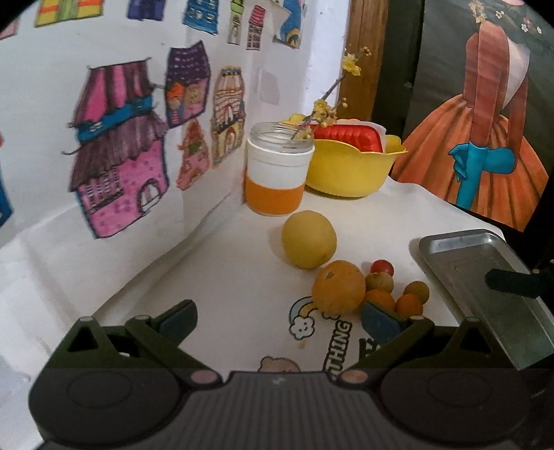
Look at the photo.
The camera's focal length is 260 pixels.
Prompt: Estimate the extra distance from the camera to the yellow bowl at (350, 169) compared with the larger orange at (338, 287). Roughly is fine.
Response: Around 137 mm deeper.

Prompt: Camera-to-metal tray at (474, 273) range? Roughly is fine.
Response: 273 mm.

Prompt: distance between the larger orange at (338, 287) and the metal tray at (474, 273)? Roughly is fine.
Response: Close to 232 mm.

Prompt: Measure how much further back the spot at (334, 209) is relative to the yellow round fruit at (308, 240). Roughly is fine.
Response: The spot at (334, 209) sits 131 mm further back.

Prompt: How do the spot at (418, 327) and the spot at (459, 281) compare, which is closer to the camera?
Response: Pretty sure it's the spot at (418, 327).

Prompt: If I'm looking through this camera, how far away is the spot at (127, 90)? Roughly is fine.
Response: The spot at (127, 90) sits about 114 mm away.

